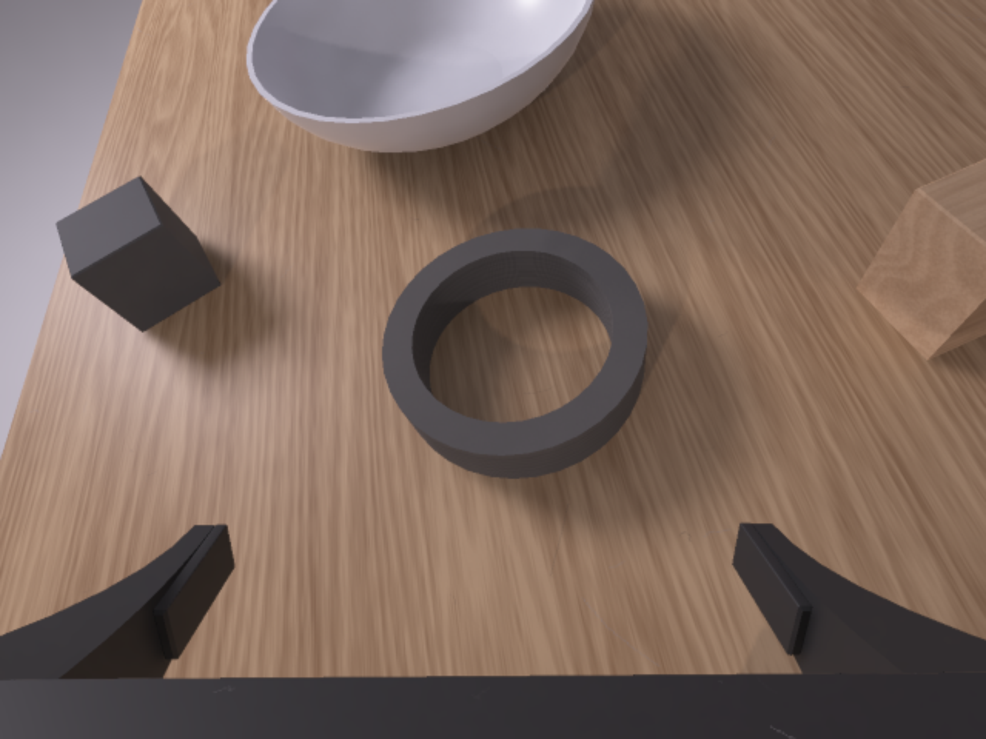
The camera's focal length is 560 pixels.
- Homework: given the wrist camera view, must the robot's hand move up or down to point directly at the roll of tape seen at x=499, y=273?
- up
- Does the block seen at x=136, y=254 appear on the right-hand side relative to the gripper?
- nope
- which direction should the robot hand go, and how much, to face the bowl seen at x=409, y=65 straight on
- left 0.046 m, then up 0.125 m
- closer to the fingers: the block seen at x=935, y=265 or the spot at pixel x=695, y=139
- the block seen at x=935, y=265
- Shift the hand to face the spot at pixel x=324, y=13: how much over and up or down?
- left 0.096 m, then up 0.154 m
